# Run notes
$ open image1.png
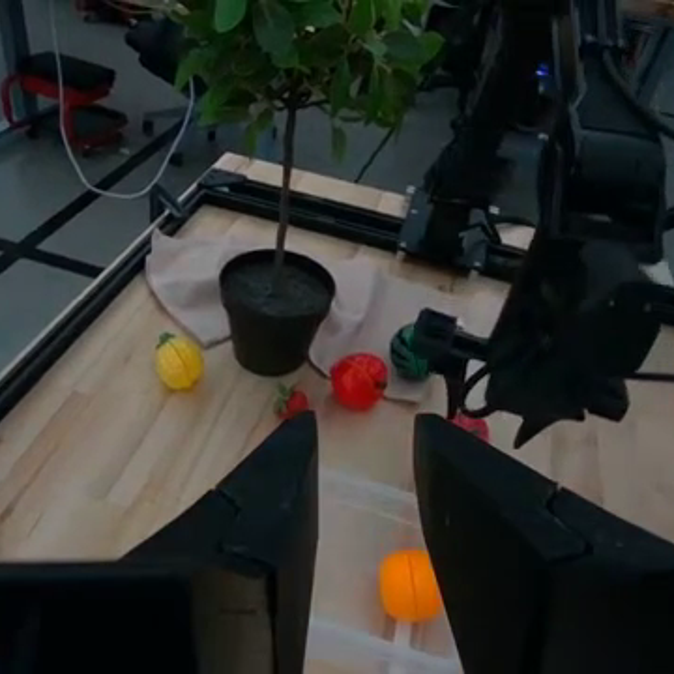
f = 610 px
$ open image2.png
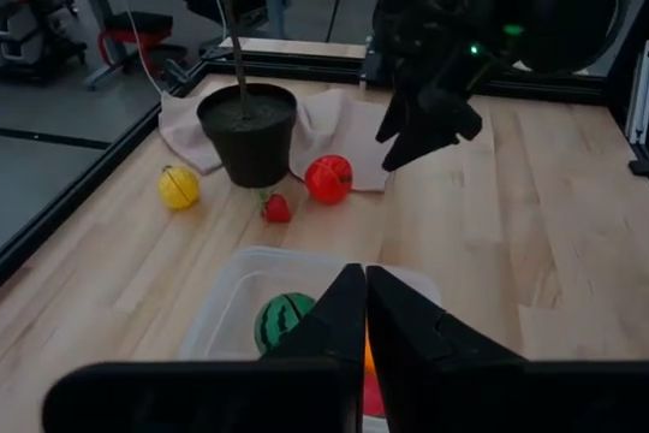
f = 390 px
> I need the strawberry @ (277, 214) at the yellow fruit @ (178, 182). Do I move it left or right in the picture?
Left
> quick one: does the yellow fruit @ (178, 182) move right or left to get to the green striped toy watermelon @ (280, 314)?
Right
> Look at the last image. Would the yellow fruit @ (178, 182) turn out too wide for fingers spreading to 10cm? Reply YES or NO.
NO
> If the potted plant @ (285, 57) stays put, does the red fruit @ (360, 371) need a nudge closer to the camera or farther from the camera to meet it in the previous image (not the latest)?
Closer
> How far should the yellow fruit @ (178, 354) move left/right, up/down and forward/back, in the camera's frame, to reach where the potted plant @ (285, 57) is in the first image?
Right 11.8cm, up 19.7cm, back 22.1cm
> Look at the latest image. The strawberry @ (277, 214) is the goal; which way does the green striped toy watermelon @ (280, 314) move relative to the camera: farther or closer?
Farther
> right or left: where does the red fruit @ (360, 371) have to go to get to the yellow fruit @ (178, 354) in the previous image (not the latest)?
Left
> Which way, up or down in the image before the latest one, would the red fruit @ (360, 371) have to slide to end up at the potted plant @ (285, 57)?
Up
